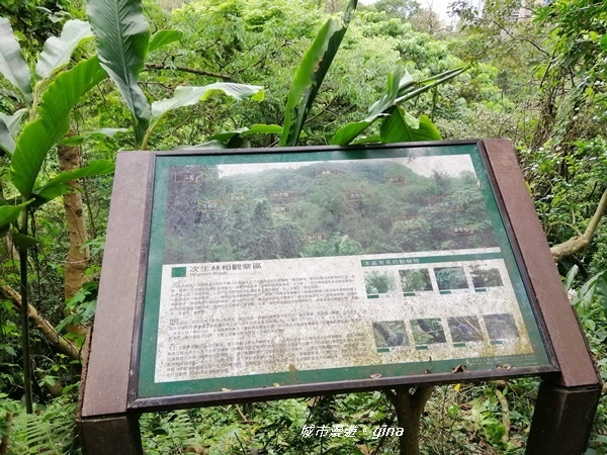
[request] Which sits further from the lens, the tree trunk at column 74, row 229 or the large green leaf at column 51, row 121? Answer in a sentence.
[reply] My answer is the tree trunk.
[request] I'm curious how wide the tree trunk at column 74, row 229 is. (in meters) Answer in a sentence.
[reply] It measures about 0.08 meters.
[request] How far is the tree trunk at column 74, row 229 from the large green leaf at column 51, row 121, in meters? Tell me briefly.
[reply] About 1.34 meters apart.
